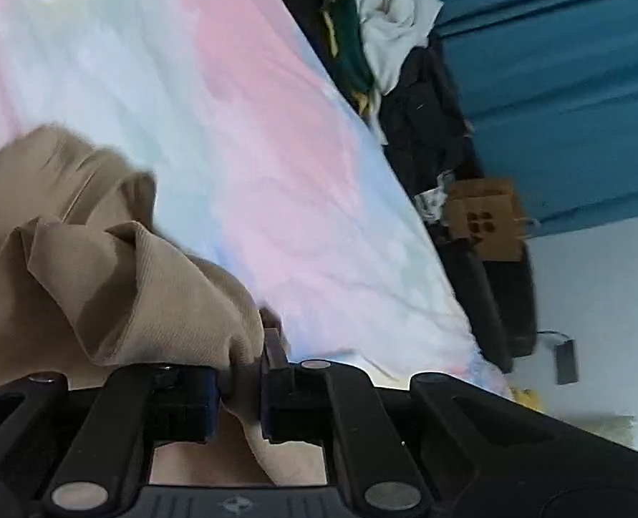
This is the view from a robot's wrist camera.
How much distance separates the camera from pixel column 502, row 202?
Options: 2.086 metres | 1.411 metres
2.086 metres

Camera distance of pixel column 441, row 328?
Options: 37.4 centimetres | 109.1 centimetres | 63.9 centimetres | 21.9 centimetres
109.1 centimetres

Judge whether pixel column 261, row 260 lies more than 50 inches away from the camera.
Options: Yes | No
No

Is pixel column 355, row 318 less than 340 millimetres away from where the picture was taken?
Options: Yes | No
No

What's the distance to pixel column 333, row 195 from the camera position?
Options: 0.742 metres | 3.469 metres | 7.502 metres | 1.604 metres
0.742 metres

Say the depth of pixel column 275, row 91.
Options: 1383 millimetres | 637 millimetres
637 millimetres

